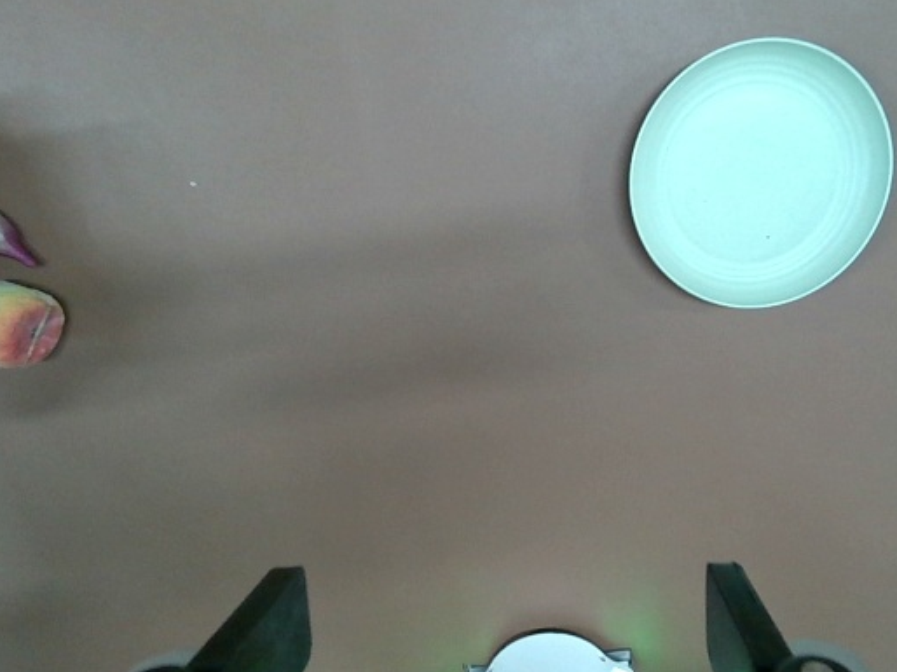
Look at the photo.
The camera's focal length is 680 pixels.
Would a ruler show the pale green plate as wider than 490 mm?
No
